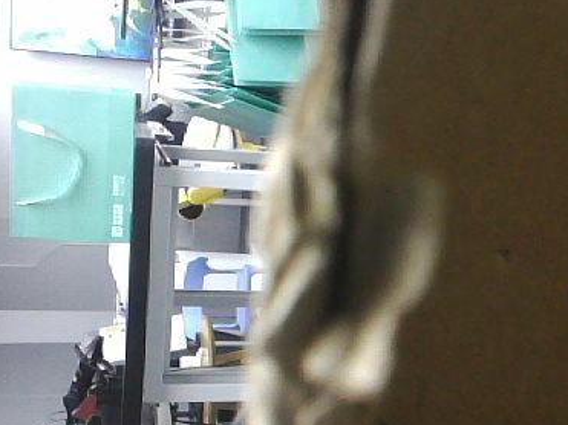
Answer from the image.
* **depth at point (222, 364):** 3.4 m
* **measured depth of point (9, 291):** 5.3 m
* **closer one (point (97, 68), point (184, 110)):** Point (184, 110)
